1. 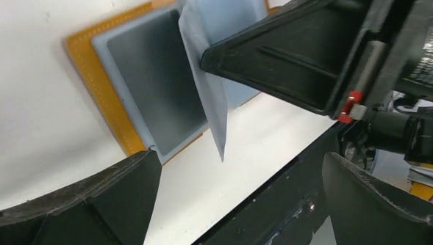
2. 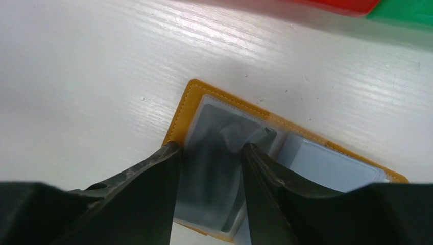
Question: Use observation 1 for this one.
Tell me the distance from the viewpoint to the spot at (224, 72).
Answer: Around 18.9 centimeters.

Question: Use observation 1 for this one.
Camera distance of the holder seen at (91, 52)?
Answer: Around 18.8 centimeters.

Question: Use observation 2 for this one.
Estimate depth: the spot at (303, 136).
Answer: Around 15.2 centimeters.

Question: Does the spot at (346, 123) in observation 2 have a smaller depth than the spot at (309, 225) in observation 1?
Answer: Yes.

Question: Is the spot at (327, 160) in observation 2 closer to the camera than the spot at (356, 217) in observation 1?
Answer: No.

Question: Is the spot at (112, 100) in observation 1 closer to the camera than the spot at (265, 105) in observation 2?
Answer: No.

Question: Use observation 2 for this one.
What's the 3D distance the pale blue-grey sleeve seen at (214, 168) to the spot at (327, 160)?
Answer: Around 7.9 centimeters.

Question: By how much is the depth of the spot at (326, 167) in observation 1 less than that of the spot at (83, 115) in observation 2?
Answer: 2.3 centimeters.

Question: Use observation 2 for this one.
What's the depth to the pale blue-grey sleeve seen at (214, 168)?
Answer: Around 15.2 centimeters.

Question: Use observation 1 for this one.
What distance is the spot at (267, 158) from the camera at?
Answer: Around 32.3 centimeters.

